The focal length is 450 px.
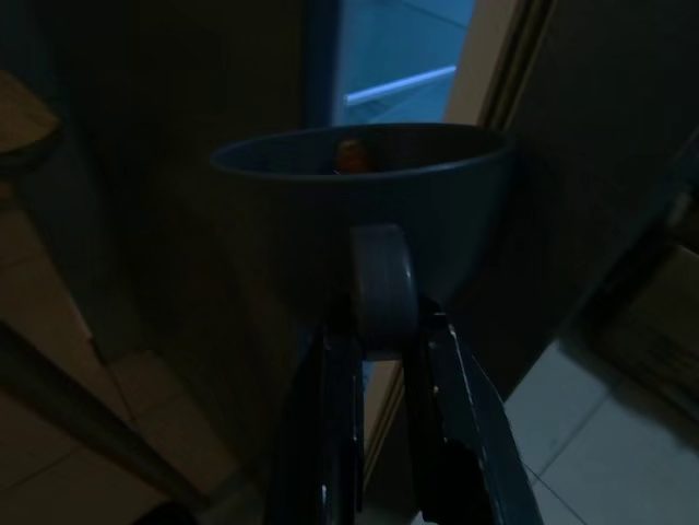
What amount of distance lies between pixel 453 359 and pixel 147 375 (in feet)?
3.160

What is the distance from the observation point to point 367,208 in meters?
0.102

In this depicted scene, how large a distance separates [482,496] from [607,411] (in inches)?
44.02

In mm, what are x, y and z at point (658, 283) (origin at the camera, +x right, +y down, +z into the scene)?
(606, 48, 879)

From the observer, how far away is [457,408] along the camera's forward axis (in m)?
0.072

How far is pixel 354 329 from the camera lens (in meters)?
0.087

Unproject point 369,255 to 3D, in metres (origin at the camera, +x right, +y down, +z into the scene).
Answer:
(0.003, -0.001, 0.089)

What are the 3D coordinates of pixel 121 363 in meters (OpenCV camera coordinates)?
(-0.477, 0.214, 0.916)

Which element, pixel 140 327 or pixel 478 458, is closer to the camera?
pixel 478 458

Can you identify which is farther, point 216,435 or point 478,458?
point 216,435

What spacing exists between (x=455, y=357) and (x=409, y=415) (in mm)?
14

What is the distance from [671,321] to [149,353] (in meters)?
1.073

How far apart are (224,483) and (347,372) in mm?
881

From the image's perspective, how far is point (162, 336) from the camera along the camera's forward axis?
854 mm

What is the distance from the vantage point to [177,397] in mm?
885

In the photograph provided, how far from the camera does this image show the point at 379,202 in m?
0.102

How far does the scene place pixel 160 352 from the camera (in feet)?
2.976

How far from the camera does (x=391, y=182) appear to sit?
100mm

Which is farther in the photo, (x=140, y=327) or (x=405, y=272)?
(x=140, y=327)

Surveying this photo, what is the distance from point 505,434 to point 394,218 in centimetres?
5.2

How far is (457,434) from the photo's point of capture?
68 mm
